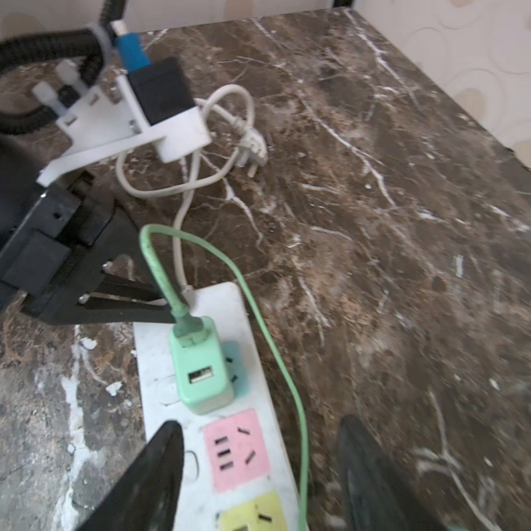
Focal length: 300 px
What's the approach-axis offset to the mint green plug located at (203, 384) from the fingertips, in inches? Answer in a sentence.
Along the tool axis, the mint green plug located at (203, 384) sits beyond the tool tip by 1.8in.
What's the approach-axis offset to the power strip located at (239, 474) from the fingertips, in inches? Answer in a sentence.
Along the tool axis, the power strip located at (239, 474) sits beyond the tool tip by 1.6in.
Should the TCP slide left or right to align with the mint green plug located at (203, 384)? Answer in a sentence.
To center on the mint green plug located at (203, 384), the arm must translate left.
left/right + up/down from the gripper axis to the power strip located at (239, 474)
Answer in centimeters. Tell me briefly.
Go 1.3cm to the left and 9.2cm down.
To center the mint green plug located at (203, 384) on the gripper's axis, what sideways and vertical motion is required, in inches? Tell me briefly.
The gripper should go 1.1in to the left and 1.1in down.
